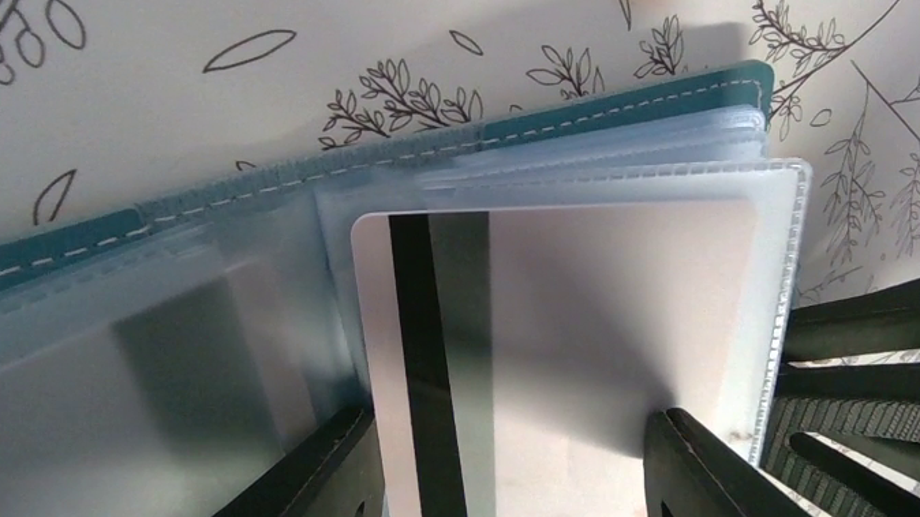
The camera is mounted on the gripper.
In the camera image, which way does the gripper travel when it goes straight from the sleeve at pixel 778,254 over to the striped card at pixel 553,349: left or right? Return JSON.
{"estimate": "left"}
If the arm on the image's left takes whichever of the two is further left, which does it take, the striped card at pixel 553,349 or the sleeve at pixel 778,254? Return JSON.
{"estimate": "the striped card"}
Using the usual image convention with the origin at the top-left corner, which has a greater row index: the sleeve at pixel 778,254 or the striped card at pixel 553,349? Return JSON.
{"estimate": "the striped card"}
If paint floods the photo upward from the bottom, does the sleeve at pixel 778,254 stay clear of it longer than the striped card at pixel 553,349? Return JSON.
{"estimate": "yes"}
